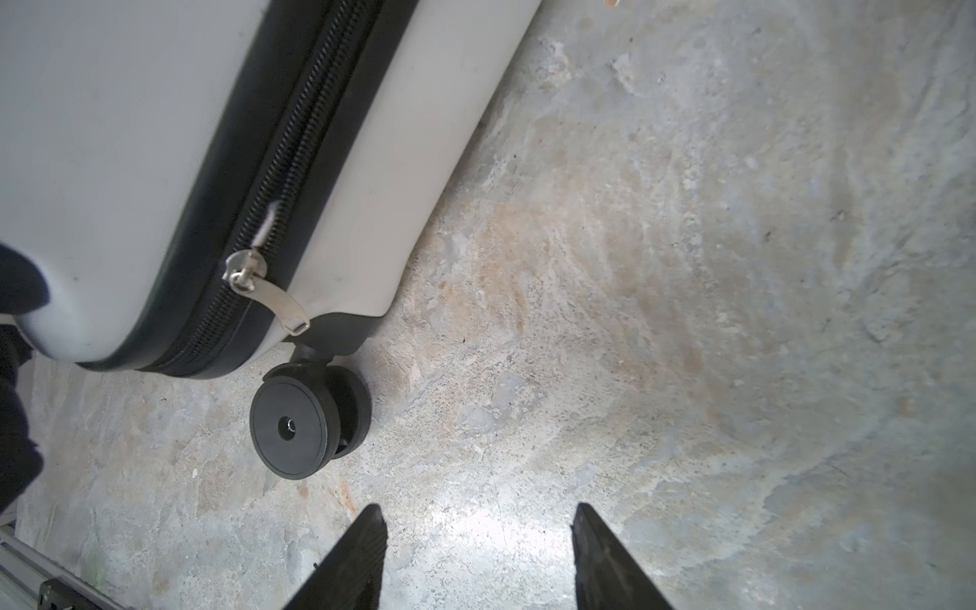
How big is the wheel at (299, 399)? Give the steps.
Actual span ~ 5.9 cm
Edge pixels: (280, 365), (332, 458)
Span in the image = sqrt((332 - 280)**2 + (458 - 365)**2) = 107 px
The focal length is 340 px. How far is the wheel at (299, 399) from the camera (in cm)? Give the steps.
Depth = focal length * actual span / span in the image = 340 * 5.9 / 107 = 18.7 cm
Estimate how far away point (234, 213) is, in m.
0.120
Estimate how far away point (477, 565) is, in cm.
18.8
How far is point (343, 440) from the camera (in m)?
0.212
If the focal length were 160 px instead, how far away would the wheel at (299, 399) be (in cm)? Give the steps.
Depth = focal length * actual span / span in the image = 160 * 5.9 / 107 = 8.8 cm
